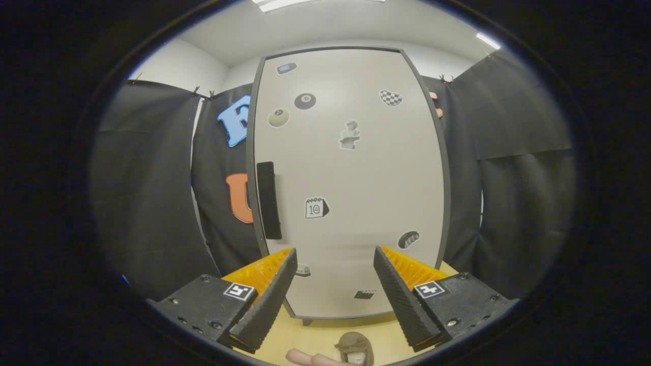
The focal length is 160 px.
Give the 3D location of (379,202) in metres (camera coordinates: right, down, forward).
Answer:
(0.081, 0.033, 0.261)

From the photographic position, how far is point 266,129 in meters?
0.269

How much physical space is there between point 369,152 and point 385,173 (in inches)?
1.85

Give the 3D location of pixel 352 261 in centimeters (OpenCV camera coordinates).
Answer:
(4.0, 16.1, 26.9)

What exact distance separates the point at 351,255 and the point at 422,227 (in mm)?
144

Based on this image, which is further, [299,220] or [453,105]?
[453,105]

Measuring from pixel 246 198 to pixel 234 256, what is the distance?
0.425 metres

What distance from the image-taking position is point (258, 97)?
0.270 m

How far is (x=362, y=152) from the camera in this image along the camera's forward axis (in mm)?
259

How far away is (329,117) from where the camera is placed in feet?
0.854

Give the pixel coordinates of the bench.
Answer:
[315,338]

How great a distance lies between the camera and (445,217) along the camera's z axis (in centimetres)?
25.2

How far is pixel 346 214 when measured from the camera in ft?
0.873

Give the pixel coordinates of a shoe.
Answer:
[356,345]

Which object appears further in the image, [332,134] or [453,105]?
[453,105]

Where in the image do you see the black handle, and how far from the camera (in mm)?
(269,201), 260 mm

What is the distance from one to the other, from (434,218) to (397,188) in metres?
0.105

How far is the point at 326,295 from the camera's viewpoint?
0.278m

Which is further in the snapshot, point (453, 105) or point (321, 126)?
point (453, 105)

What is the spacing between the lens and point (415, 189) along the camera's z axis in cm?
25.5
